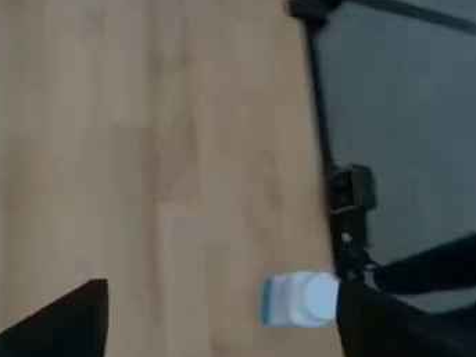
Input: Tell me the gap between the fingertips and the white bottle. No need to be exact. Tell me briefly.
Output: Close to 30 cm.
